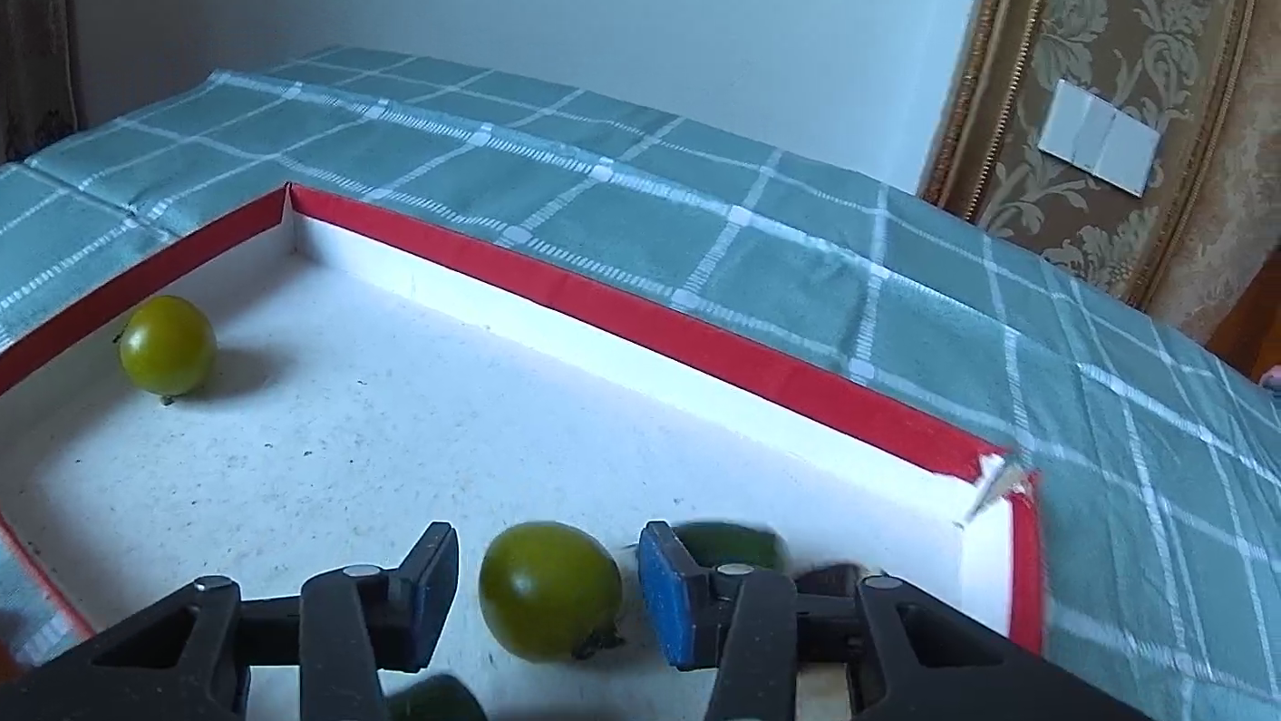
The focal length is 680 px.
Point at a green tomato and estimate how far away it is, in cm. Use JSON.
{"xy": [548, 580], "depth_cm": 14.5}
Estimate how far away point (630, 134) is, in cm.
48.1
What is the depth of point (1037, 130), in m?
0.574
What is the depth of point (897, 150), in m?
0.706
